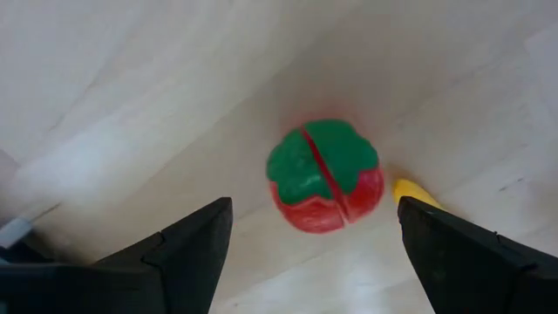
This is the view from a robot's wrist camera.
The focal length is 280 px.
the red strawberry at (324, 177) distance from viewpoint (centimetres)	11
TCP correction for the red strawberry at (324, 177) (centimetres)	right by 1, up by 1
